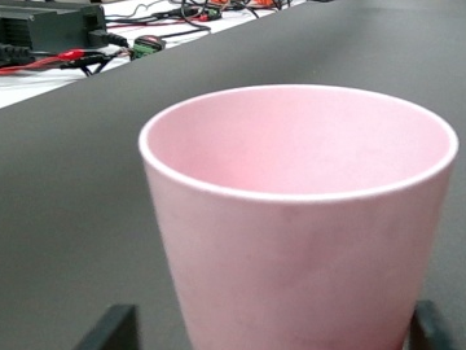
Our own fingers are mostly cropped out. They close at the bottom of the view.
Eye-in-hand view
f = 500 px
| left-right and up-down from the gripper's centerline to the pink cup @ [294, 296] (m) | right 0.008, up 0.038 |
